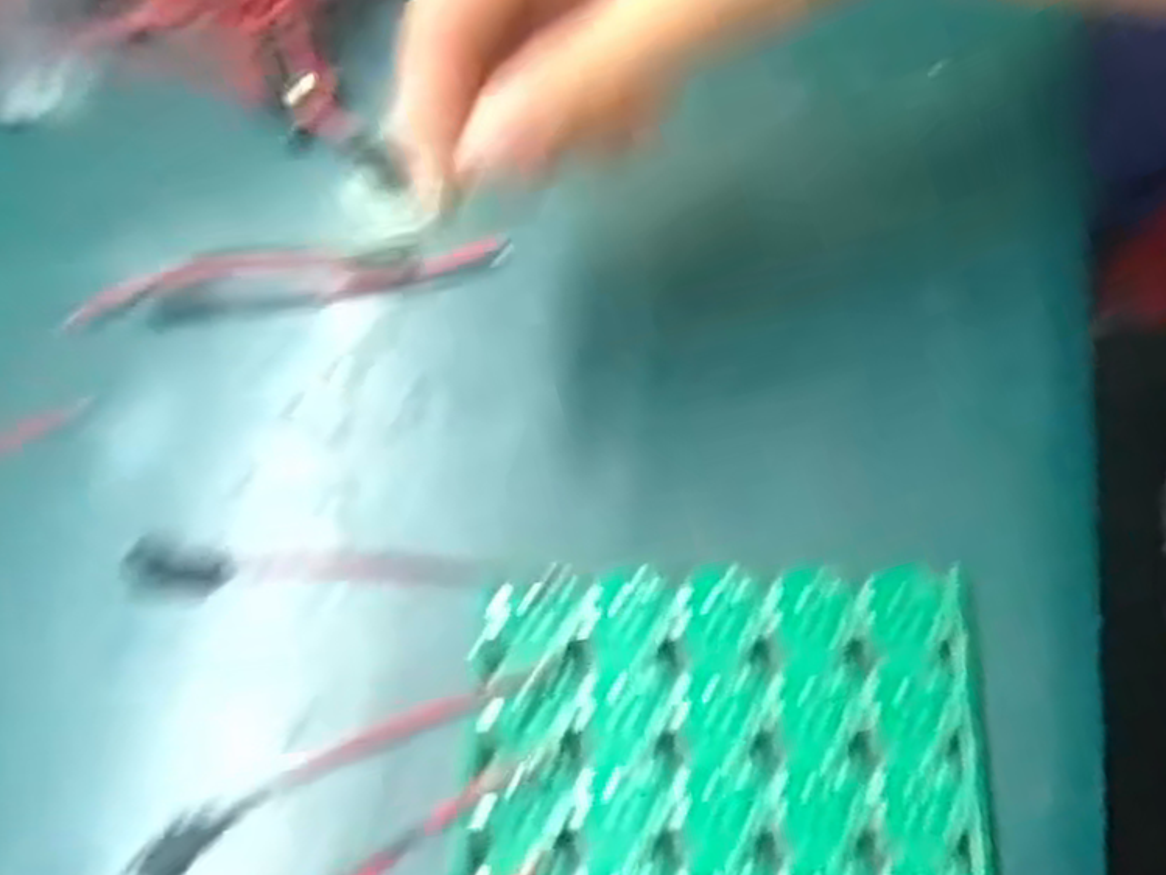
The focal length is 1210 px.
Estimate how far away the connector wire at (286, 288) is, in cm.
34.6
